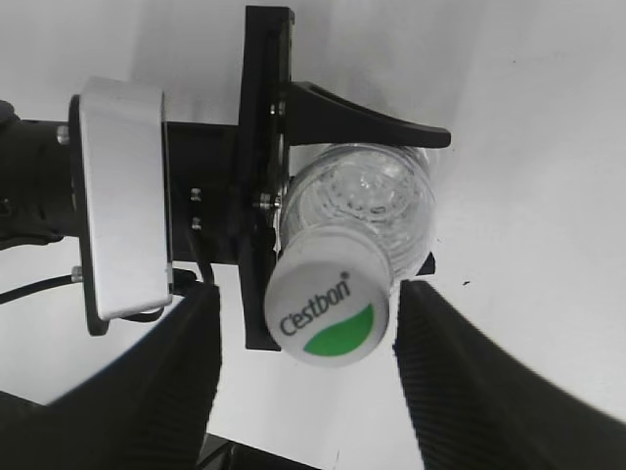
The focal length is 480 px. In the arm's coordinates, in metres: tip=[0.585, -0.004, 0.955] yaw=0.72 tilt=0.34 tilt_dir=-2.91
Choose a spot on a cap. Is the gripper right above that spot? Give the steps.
Cap: at (328, 306)
Spot straight below the gripper: (310, 317)
Gap right in the picture ≈ 0.005 m
Gap up in the picture ≈ 0.005 m
Picture right, in the arm's axes = (cos(yaw), sin(yaw)) = (cos(0.72), sin(0.72)) = (0.752, 0.659)
Picture up, in the arm's axes = (-sin(yaw), cos(yaw)) = (-0.659, 0.752)
Move = gap right · picture right + gap up · picture up = 0.005 · (0.752, 0.659) + 0.005 · (-0.659, 0.752) = (0.000, 0.007) m
Goal = tip + move = (0.585, -0.004) + (0.000, 0.007) = (0.585, 0.003) m
Length of the move = √(0.000² + 0.007²) = 0.007 m
Lined up (within 0.02 m)? 0.007 < 0.02, so yes
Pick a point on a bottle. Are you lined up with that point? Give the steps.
Bottle: at (367, 201)
Spot straight below the gripper: (310, 317)
Gap right in the picture ≈ 0.003 m
Gap up in the picture ≈ 0.015 m
Picture right, in the arm's axes = (cos(yaw), sin(yaw)) = (cos(0.72), sin(0.72)) = (0.752, 0.659)
Picture up, in the arm's axes = (-sin(yaw), cos(yaw)) = (-0.659, 0.752)
Move = gap right · picture right + gap up · picture up = 0.003 · (0.752, 0.659) + 0.015 · (-0.659, 0.752) = (-0.008, 0.013) m
Goal = tip + move = (0.585, -0.004) + (-0.008, 0.013) = (0.577, 0.009) m
Length of the move = √((-0.008)² + 0.013²) = 0.015 m
Lined up (within 0.02 m)? 0.015 < 0.02, so yes
